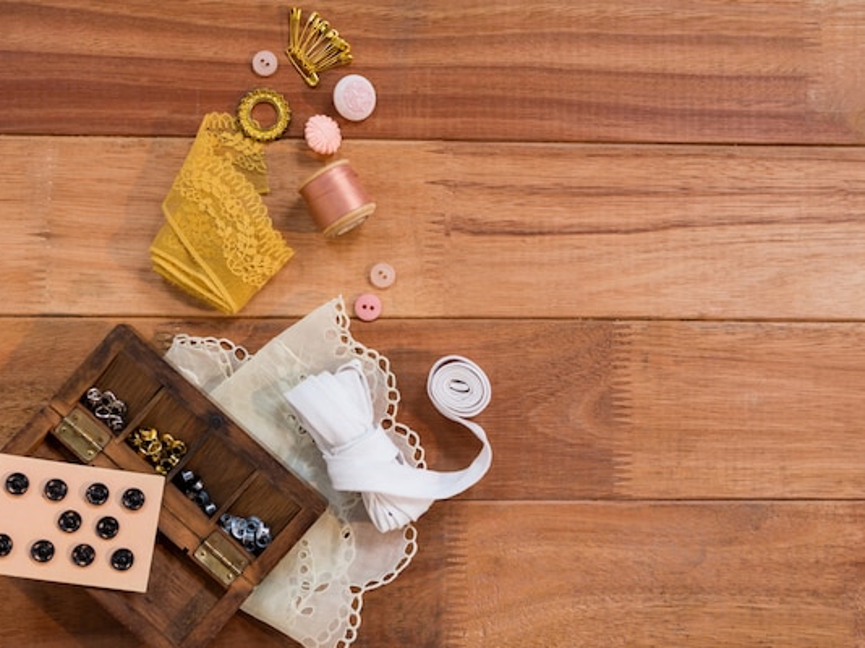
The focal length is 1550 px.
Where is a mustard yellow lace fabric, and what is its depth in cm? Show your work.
Pixel: (219, 221)
Edge pixels: (217, 308), (222, 114)
Span in pixels = √((222 - 217)² + (308 - 114)²) = 194 px
True span ≈ 9.8 cm
Distance from the camera = focal length × true span / span in pixels = 1550 × 9.8 / 194 = 78.3 cm
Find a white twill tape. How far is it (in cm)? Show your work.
Pixel: (374, 447)
Edge pixels: (302, 425), (490, 447)
Span in pixels = √((490 - 302)² + (447 - 425)²) = 189 px
True span ≈ 9.2 cm
Distance from the camera = focal length × true span / span in pixels = 1550 × 9.2 / 189 = 75.4 cm
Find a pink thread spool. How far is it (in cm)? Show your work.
Pixel: (336, 198)
Edge pixels: (323, 167), (350, 229)
Span in pixels = √((350 - 323)² + (229 - 167)²) = 68 px
True span ≈ 3.4 cm
Distance from the camera = focal length × true span / span in pixels = 1550 × 3.4 / 68 = 77.5 cm
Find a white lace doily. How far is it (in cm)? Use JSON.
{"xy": [344, 525], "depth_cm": 77.1}
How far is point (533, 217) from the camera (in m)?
0.809
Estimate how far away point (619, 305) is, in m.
0.807
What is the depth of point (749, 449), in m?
0.805
